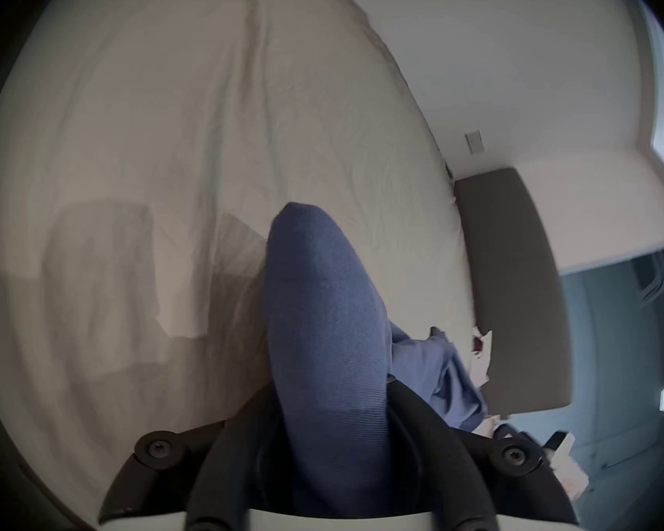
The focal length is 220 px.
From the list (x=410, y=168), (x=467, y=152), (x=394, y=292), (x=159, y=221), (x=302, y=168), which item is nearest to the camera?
(x=159, y=221)

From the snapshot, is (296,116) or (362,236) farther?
(362,236)

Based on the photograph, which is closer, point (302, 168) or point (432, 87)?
point (302, 168)

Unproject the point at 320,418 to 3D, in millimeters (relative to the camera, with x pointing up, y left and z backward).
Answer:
(-48, 4, -59)

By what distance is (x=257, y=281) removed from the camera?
0.10 meters

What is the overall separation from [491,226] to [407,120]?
0.96 m

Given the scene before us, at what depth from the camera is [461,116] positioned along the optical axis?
3.188ft

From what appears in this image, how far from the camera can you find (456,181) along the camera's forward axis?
1361 mm

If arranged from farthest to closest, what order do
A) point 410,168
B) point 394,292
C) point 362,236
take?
point 410,168, point 394,292, point 362,236

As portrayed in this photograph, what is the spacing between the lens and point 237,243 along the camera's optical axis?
96 mm

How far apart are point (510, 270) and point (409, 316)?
1.06m

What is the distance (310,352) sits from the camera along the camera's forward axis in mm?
62

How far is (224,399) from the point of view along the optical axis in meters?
0.08

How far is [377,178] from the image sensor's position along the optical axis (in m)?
0.22

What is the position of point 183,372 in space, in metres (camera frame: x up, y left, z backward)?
(-0.042, 0.058, -0.068)

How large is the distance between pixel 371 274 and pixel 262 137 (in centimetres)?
12.8

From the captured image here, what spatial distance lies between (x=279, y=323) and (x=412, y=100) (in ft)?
3.43

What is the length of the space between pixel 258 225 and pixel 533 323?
1.18 meters

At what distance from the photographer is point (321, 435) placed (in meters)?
0.06

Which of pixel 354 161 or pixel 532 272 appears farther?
pixel 532 272

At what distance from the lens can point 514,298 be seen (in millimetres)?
839

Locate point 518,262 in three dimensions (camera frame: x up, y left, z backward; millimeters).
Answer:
(15, -958, -884)

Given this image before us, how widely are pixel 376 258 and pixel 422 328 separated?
0.451ft
